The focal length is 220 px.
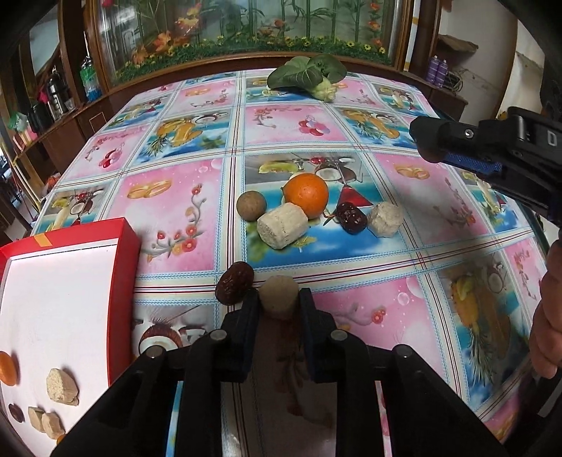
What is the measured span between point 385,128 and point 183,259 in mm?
321

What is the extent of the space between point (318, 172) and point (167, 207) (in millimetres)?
144

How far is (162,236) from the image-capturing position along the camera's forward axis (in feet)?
0.51

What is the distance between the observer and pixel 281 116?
274mm

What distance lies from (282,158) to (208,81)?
1.134 ft

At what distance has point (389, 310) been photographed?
124 millimetres

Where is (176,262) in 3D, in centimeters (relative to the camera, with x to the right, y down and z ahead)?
(-7.3, 1.7, 14.3)

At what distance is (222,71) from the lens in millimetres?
862

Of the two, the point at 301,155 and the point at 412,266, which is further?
the point at 301,155

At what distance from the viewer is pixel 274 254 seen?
0.486 feet

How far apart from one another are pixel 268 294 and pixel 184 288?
0.195 ft

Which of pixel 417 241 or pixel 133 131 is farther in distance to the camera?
pixel 133 131

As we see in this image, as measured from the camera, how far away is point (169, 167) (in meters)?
0.20

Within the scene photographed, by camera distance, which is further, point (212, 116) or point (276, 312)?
point (212, 116)

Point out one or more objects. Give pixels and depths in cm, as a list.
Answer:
- cylinder (282,226): 13.4 cm
- tray (123,246): 12.0 cm
- date (234,287): 12.0 cm
- nut (251,206): 15.2 cm
- cabbage (309,76): 29.0 cm
- table (457,267): 14.0 cm

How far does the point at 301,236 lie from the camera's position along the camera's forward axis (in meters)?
0.16

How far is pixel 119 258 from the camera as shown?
0.11 m

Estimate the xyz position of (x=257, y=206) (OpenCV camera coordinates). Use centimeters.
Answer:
(-1.5, -2.3, 15.3)
